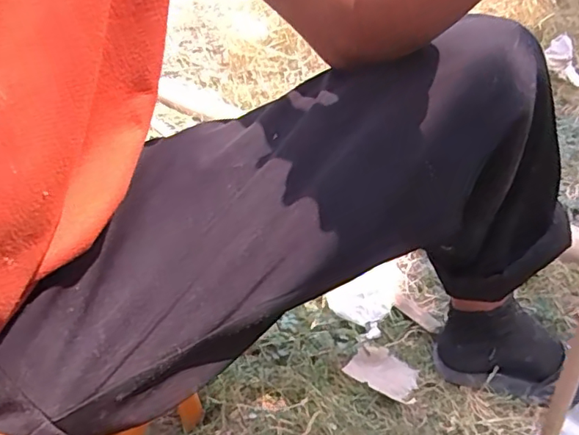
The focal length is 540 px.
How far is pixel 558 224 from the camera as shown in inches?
20.36

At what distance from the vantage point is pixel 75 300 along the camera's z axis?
1.133 ft

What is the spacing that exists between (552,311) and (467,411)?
20.6 centimetres

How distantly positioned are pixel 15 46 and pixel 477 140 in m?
0.280

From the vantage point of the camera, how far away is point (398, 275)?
2.533 feet

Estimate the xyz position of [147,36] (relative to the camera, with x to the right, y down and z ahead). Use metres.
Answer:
(-0.078, -0.099, 0.298)

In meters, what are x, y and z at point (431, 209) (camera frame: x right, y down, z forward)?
(0.098, -0.005, 0.375)

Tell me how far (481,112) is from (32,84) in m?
0.269

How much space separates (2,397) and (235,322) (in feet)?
0.460

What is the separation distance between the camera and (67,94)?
249 millimetres

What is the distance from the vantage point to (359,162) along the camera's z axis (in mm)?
374

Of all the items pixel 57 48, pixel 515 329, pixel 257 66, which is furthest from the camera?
pixel 257 66

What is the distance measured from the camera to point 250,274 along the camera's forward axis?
13.94 inches

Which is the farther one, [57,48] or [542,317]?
[542,317]

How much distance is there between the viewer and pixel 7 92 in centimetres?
22.5

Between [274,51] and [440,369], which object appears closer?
[440,369]

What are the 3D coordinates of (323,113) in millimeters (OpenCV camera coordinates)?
(25, -74, 386)

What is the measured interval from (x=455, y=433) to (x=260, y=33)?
3.294 feet

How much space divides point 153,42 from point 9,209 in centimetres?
12.3

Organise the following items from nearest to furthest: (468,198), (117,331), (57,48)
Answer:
1. (57,48)
2. (117,331)
3. (468,198)

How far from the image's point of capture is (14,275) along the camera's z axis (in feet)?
0.876

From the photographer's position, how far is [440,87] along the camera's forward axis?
361 mm

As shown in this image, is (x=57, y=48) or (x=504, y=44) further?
(x=504, y=44)
